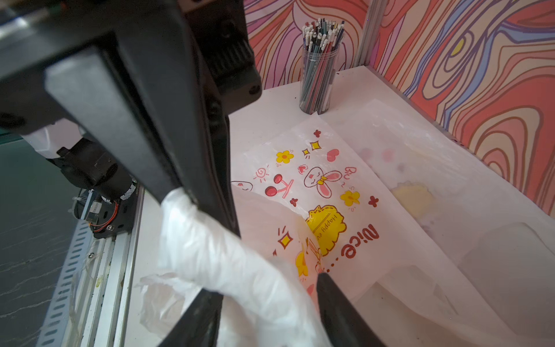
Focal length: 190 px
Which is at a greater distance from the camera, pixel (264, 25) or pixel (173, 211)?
pixel (264, 25)
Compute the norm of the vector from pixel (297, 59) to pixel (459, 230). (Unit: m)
around 0.589 m
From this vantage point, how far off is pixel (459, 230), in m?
around 0.331 m
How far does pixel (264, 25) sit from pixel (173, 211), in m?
around 0.635 m
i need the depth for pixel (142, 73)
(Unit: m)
around 0.060 m
